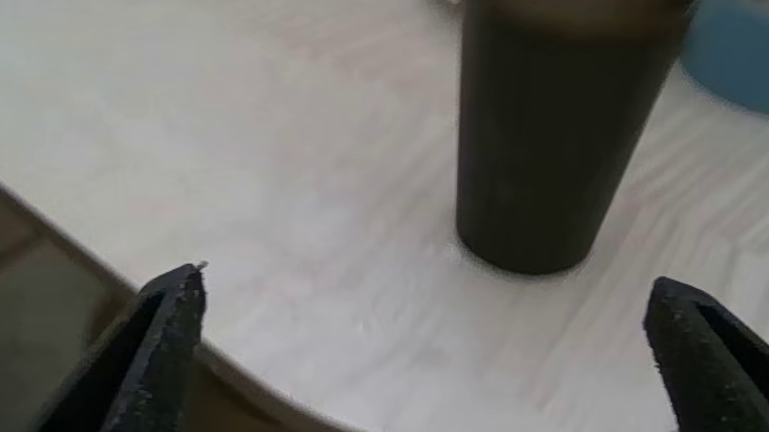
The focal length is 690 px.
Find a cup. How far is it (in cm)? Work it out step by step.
Position in the image: (560, 142)
Edges: (460, 102), (649, 110)
Apparent size = sqrt((649 - 460)^2 + (110 - 102)^2) = 189 px
Actual size ≈ 6.5 cm
Depth = focal length * actual size / apparent size = 690 * 6.5 / 189 = 23.7 cm
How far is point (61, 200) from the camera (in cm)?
34.5
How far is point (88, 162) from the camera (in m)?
0.369
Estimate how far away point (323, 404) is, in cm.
25.4
